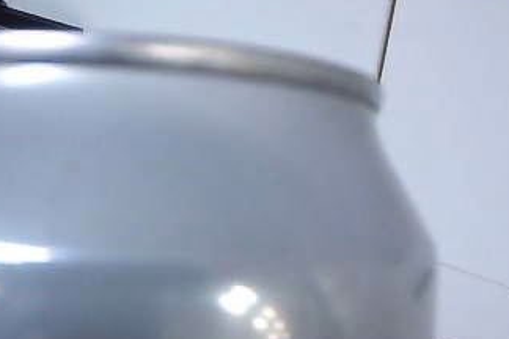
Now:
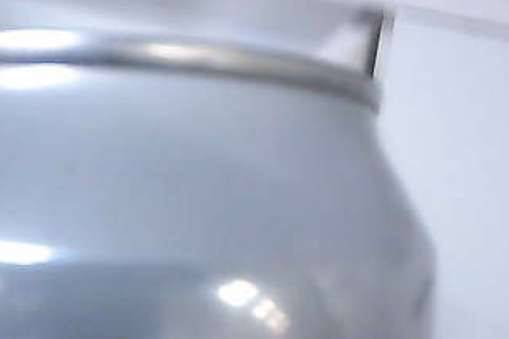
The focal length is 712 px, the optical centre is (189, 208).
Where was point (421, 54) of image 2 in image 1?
[429, 10]
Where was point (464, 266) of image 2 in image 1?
[468, 227]
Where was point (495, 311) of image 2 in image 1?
[499, 272]
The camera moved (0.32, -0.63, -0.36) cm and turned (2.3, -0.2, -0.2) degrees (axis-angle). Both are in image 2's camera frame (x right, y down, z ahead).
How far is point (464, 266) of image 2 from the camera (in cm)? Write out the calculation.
Match in image 1: (468, 227)
Lens distortion: small
With the camera's turn undone = (468, 227) rotated by (-2.3, 0.2, 0.2) degrees = (471, 257)
Shift in y = 257 − 266 = -9 px, too small to triangulate
Estimated depth ≈ 46.0 cm
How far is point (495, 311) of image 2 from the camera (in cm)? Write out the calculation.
Match in image 1: (499, 272)
Lens distortion: small
With the camera's turn undone = (499, 272) rotated by (-2.3, 0.2, 0.2) degrees = (503, 302)
Shift in y = 302 − 311 = -9 px, too small to triangulate
Estimated depth ≈ 46.4 cm
